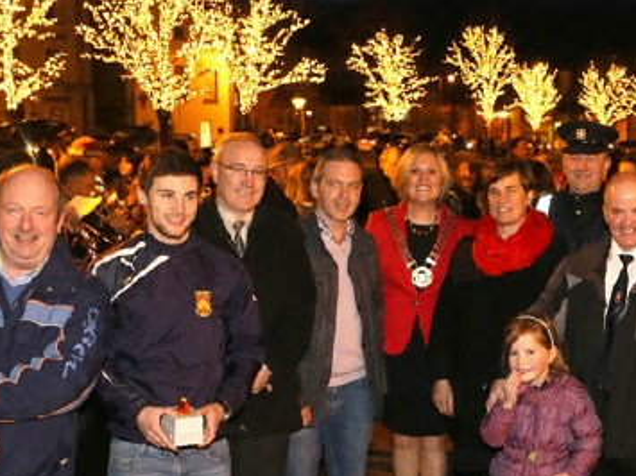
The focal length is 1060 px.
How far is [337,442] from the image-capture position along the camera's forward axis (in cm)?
549

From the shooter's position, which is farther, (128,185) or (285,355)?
(128,185)

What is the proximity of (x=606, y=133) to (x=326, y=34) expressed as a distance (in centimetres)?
6681

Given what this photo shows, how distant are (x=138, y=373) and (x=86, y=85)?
186ft

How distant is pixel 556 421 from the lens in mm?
4631

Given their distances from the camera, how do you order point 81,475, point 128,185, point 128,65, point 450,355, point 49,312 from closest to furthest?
point 49,312 → point 81,475 → point 450,355 → point 128,185 → point 128,65

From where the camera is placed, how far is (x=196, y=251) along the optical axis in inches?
167

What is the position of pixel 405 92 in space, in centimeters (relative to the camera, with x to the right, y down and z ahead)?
(521, -854, 6275)

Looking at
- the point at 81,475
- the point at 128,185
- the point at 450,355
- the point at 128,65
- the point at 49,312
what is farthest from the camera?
the point at 128,65

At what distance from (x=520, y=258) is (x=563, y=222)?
852 mm

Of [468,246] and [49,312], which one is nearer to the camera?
[49,312]

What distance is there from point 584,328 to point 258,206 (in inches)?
65.9

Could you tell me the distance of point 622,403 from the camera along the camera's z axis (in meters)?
4.62

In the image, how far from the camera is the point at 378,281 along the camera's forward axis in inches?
219

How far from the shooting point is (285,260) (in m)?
4.89

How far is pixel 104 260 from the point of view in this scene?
4174mm

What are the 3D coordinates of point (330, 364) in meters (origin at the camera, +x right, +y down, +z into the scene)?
(0.06, 0.64, 5.33)

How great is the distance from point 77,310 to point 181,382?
52 cm

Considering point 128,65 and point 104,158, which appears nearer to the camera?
point 104,158

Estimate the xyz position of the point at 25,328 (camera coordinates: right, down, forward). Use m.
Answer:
(-1.00, 0.32, 3.73)

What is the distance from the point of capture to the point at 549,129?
69.1 metres

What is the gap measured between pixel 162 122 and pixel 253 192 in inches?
1571

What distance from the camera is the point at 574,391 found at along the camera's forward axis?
183 inches
